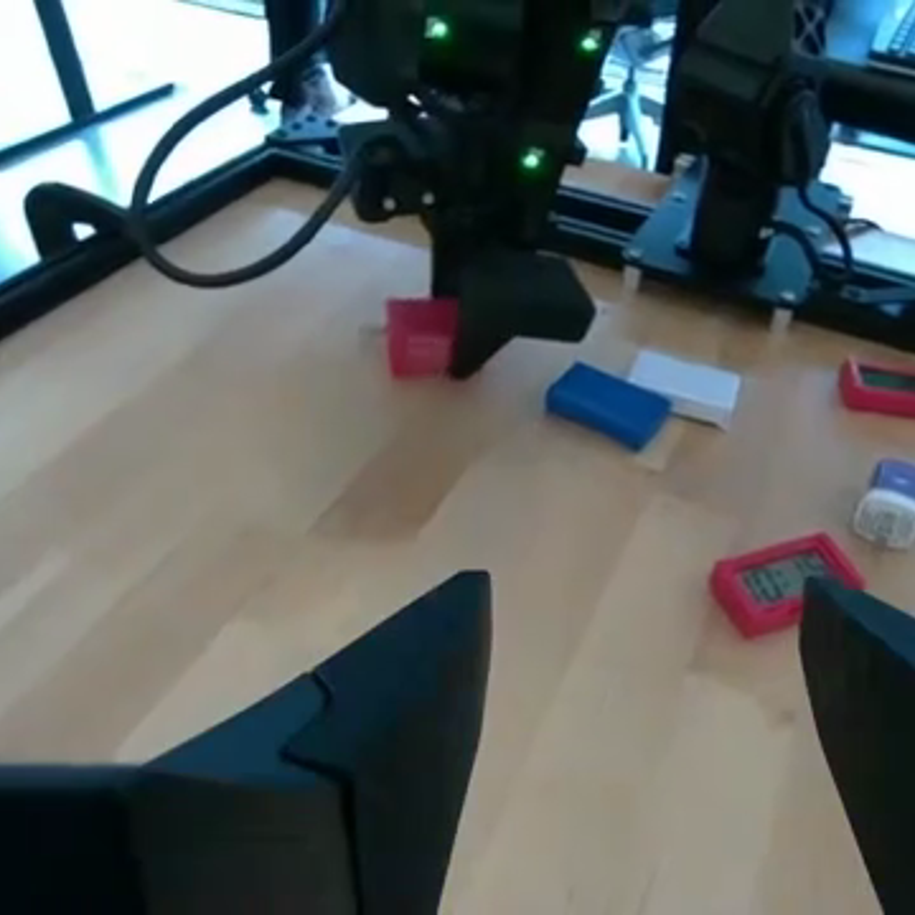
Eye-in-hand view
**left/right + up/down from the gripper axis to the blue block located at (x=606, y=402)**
1.1cm right, 6.8cm down

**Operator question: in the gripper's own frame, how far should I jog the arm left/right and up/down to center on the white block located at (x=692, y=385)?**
6.2cm right, 6.4cm down

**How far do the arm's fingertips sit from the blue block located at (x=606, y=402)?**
35.4cm

